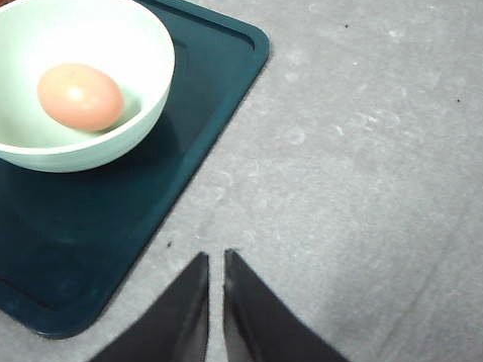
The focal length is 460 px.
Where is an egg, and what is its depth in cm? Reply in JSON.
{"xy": [81, 96], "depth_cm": 27.4}
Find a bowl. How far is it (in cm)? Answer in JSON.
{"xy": [6, 131], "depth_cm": 27.6}
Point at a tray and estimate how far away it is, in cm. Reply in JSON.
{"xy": [137, 219], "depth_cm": 27.9}
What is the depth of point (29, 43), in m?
0.30
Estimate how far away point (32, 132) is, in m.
0.29
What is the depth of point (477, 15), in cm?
39.5
